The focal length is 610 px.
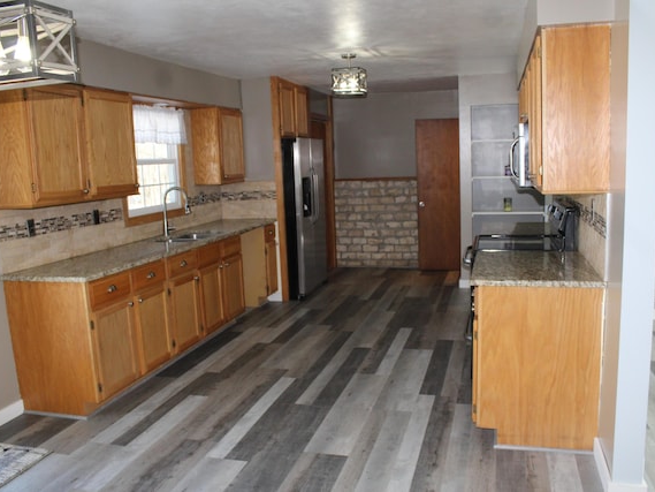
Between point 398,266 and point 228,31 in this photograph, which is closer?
point 228,31

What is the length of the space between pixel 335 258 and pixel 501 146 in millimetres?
3029

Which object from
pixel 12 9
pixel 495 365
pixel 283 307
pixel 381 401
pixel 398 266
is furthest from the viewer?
pixel 398 266

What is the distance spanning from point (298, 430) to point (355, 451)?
1.37ft

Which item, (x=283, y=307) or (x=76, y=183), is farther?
(x=283, y=307)

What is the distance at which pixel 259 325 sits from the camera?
19.0 ft

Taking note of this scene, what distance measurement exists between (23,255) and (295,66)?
2.94 meters

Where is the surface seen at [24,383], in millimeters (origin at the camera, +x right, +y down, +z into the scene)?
(-1899, 860, 3869)

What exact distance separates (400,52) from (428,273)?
362 centimetres

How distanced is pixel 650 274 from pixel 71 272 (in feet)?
10.4

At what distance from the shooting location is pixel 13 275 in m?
3.77

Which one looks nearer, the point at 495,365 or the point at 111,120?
the point at 495,365

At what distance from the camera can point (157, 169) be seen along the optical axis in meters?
5.72

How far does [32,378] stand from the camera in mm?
3851

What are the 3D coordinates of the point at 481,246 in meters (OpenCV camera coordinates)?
(1.11, 0.00, 4.38)

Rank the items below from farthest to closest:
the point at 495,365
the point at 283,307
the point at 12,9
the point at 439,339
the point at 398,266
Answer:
the point at 398,266
the point at 283,307
the point at 439,339
the point at 495,365
the point at 12,9

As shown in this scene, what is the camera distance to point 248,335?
5.45m

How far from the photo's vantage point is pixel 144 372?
4.27 m

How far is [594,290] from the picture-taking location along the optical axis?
2982 millimetres

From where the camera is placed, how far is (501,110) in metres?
6.54

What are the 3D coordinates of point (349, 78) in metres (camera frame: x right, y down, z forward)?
(0.17, -1.32, 4.84)

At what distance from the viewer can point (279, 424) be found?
11.8 feet

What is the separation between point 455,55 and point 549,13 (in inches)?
105
